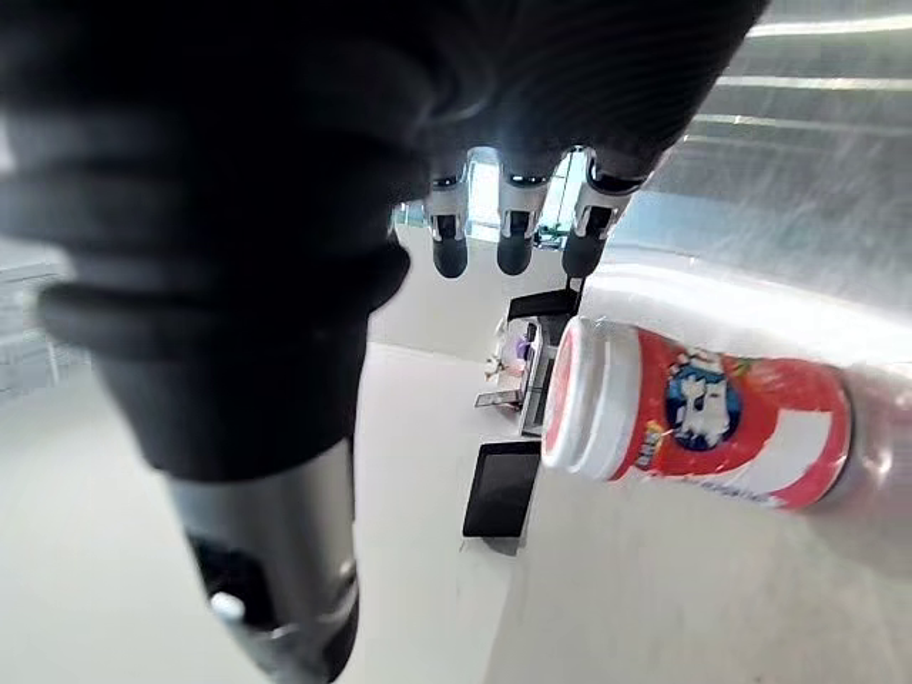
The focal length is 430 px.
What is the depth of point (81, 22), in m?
0.038
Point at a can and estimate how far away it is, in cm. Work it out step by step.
Location: (644, 405)
Edge pixels: (687, 482), (711, 352)
Span in the image = √((711 − 687)² + (482 − 352)²) = 132 px
Actual span ≈ 4.4 cm
Distance = focal length × actual span / span in the image = 430 × 4.4 / 132 = 14.3 cm
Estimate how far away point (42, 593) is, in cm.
110.7
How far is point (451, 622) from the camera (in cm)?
108.6
